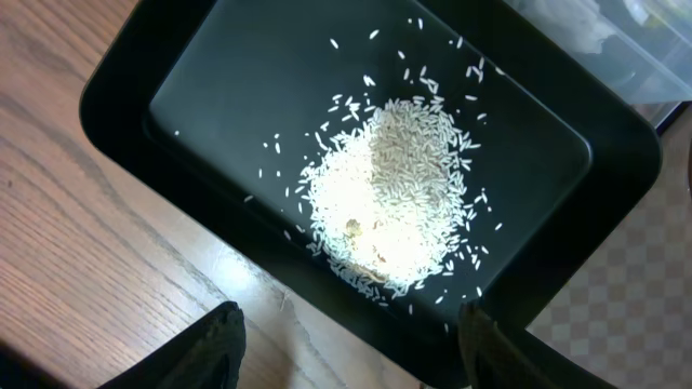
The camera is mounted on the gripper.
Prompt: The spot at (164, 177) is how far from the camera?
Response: about 20.2 cm

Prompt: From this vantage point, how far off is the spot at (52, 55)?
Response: about 22.0 cm

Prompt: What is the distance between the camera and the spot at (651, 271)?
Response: about 23.1 cm

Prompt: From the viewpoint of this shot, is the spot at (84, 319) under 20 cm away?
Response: nope

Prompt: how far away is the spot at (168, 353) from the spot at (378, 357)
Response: about 20.7 cm

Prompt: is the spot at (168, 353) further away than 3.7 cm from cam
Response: yep

